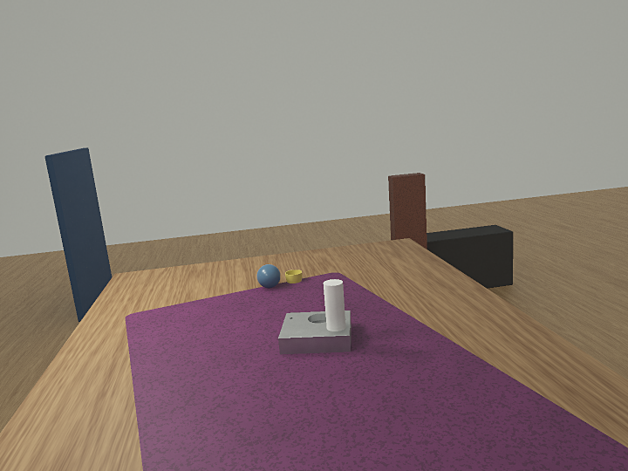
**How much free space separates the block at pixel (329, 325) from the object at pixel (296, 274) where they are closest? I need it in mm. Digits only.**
207

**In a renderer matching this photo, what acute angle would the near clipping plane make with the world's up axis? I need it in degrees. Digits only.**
14

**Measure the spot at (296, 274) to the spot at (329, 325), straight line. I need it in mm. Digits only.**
291

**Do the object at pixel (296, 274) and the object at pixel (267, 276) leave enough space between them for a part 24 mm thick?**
No

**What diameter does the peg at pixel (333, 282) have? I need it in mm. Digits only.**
27

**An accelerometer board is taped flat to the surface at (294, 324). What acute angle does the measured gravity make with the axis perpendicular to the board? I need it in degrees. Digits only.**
0

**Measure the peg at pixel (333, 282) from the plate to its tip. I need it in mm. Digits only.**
67

